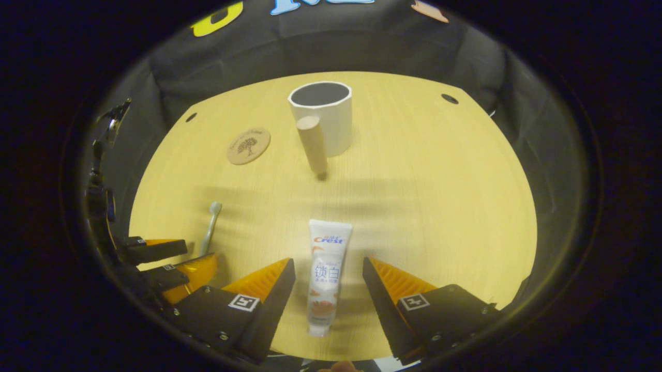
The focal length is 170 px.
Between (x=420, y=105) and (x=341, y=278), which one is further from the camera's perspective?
(x=420, y=105)

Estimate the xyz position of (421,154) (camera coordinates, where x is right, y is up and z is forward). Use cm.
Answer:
(13.9, 6.3, 22.7)

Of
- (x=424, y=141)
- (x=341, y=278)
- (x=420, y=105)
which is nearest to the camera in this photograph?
(x=341, y=278)

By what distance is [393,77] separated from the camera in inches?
14.27

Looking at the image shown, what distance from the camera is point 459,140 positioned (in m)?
0.235

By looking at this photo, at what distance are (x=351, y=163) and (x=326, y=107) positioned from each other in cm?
9.9

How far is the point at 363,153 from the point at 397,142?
0.064 metres

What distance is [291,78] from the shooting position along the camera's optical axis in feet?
1.295

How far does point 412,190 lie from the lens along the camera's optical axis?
20.4 centimetres

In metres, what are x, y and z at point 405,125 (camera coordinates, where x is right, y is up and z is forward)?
(0.133, 0.134, 0.258)

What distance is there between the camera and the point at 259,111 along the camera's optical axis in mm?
315

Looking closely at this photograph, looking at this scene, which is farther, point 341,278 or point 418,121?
point 418,121

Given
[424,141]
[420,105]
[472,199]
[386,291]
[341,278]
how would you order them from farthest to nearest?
[420,105], [424,141], [472,199], [341,278], [386,291]

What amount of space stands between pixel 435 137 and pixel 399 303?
0.951 ft

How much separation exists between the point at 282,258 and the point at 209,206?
16.1cm

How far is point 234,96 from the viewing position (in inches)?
15.19

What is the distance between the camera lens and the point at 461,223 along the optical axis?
0.573ft

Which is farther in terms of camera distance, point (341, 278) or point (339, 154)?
point (339, 154)

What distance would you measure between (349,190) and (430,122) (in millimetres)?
234

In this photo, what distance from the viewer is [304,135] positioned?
0.141 m

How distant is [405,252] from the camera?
17.1 centimetres

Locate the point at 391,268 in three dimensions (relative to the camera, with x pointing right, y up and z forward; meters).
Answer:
(0.050, -0.074, 0.119)

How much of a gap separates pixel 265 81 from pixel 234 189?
0.457 metres
